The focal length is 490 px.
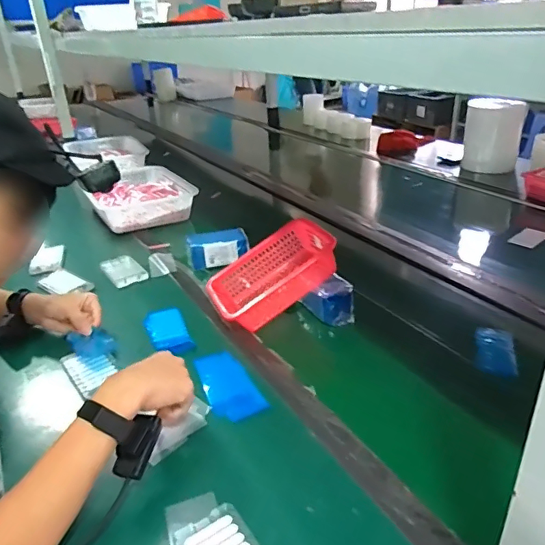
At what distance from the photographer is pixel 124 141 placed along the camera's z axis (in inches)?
73.10

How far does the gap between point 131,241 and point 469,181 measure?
1.123 meters

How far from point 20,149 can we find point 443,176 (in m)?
1.358

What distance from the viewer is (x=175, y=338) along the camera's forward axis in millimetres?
815

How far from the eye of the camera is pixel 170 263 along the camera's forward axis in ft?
3.556

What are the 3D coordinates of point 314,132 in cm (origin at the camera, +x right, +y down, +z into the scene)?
(20.4, -68.4, 239.3)

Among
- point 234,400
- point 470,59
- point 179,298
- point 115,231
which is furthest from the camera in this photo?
point 470,59

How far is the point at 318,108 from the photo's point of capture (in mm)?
2325

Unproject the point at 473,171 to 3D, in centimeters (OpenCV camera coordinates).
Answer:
(67.9, -34.2, 165.9)

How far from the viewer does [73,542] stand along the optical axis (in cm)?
50.3

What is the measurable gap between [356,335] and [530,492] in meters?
0.500

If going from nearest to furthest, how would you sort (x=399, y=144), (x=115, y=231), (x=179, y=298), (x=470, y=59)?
(x=179, y=298)
(x=115, y=231)
(x=399, y=144)
(x=470, y=59)

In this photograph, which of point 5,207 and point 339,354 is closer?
point 5,207

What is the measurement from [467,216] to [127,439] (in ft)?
5.951

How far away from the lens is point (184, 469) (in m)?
0.579

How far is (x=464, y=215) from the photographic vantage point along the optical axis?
2022 millimetres

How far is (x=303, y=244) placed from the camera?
0.930m

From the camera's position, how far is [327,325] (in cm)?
86.0

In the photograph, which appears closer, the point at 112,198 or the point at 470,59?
the point at 112,198

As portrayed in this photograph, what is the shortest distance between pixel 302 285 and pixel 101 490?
1.429 ft

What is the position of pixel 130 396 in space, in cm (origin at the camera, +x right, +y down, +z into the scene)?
(-15.4, 13.4, 53.4)

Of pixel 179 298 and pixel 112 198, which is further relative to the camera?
pixel 112 198

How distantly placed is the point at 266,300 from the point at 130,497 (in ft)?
1.218
